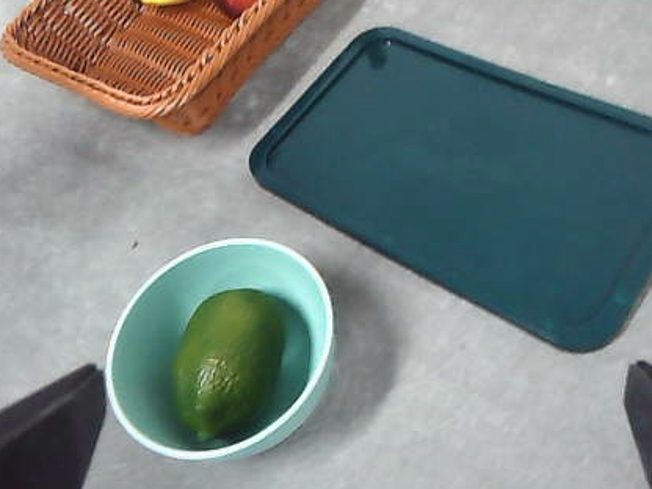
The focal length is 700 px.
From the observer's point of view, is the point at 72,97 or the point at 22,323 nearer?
the point at 22,323

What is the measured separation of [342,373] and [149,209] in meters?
0.19

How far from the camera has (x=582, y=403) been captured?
0.35m

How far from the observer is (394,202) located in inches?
17.53

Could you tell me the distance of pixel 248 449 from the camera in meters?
0.34

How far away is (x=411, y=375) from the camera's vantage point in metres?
0.39

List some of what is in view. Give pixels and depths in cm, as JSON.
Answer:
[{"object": "avocado", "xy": [229, 361], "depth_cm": 36.7}, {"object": "dark tray", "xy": [486, 177], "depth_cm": 43.6}, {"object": "pale teal bowl", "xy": [141, 314], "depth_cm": 39.0}]

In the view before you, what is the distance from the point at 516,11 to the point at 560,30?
3.8 centimetres

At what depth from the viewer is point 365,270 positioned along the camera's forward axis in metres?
0.43

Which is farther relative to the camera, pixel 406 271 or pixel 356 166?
pixel 356 166

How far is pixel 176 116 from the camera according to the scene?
0.49 meters

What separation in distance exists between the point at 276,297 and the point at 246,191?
0.10 metres

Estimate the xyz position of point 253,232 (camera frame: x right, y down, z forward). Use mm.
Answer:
(-48, -8, 465)

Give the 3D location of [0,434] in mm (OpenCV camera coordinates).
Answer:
(-43, 25, 99)

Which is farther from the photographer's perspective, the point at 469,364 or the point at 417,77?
the point at 417,77

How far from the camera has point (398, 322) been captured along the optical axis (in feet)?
1.33

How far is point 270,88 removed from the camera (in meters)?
0.53

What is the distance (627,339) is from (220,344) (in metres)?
0.21
